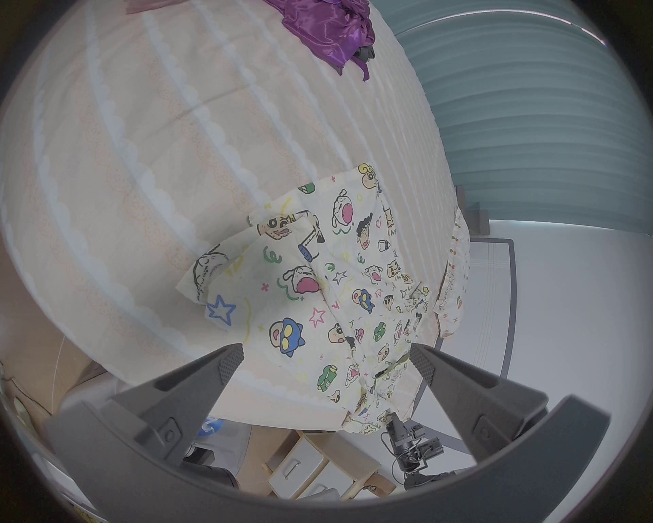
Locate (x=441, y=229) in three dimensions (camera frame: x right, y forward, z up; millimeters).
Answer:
(530, 708, 146)

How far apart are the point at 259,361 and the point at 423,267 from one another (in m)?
0.547

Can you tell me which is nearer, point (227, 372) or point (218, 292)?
point (227, 372)

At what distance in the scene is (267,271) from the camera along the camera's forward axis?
163 mm

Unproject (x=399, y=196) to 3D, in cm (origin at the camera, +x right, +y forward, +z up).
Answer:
(17.2, 37.8, 15.0)

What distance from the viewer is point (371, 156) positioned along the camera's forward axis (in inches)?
11.66

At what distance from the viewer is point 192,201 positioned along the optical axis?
12.5 centimetres

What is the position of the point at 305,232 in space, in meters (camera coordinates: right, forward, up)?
(-0.021, 0.189, 0.031)

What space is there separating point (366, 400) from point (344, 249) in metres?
0.340

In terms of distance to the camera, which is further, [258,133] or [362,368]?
[362,368]

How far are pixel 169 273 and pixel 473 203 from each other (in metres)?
2.020

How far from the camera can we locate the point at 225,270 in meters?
0.139

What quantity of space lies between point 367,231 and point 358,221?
43 millimetres

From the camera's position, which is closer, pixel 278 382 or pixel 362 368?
pixel 278 382

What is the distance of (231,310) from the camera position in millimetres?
139

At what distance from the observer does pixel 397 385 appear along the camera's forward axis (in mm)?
500

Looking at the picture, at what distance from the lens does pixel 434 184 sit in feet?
2.081

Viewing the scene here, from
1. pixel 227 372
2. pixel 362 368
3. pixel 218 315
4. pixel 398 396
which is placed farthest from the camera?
pixel 398 396

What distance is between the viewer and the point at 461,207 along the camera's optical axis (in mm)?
1235

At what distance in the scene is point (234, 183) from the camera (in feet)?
0.491

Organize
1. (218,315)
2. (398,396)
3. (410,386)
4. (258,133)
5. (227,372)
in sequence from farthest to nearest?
1. (410,386)
2. (398,396)
3. (258,133)
4. (218,315)
5. (227,372)

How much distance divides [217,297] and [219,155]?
0.131 m

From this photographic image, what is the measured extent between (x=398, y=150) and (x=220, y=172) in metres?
0.420
